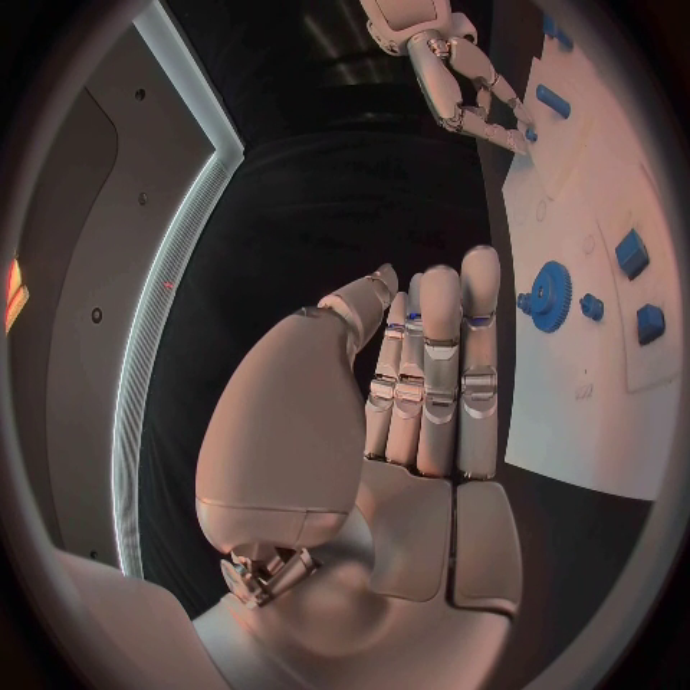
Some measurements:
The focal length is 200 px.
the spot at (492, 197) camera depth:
32 cm
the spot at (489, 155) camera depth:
32 cm
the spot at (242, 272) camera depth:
91 cm
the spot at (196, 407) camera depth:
82 cm
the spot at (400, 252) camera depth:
69 cm
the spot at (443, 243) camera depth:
65 cm
